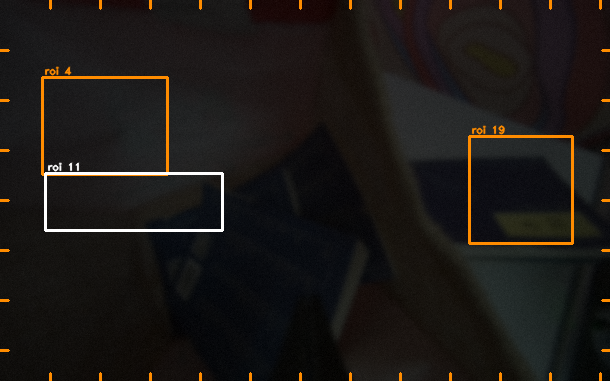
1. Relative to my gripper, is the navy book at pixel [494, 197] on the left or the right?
Right.
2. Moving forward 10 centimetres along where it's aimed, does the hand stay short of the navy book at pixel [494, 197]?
Yep.
